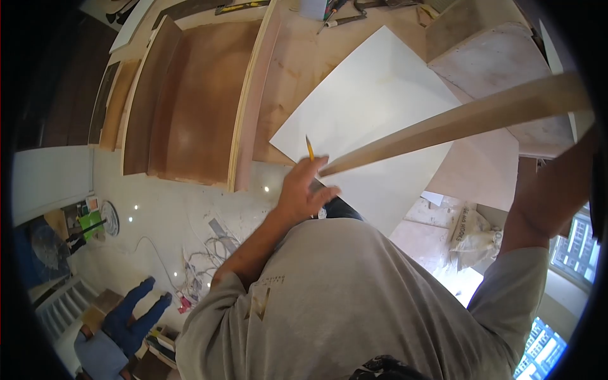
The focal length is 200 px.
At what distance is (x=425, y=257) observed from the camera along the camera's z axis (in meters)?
1.516

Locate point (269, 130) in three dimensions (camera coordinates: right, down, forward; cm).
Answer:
(-11.8, -19.5, 55.9)

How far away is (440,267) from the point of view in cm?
161.8

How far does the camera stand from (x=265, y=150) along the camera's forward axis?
1.873 feet

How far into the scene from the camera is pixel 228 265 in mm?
341

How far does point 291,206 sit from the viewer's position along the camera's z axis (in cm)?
35.9

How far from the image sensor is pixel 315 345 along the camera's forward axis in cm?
14.8

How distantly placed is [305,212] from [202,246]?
54.56 inches

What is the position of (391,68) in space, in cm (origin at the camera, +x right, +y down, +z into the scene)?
(29.4, -45.0, 53.6)

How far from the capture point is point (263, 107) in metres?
0.540

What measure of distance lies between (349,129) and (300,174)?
0.955ft

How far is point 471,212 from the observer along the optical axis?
1.455 m

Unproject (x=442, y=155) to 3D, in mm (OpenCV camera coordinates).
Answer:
(493, -149, 586)

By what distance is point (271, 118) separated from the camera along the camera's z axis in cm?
55.1
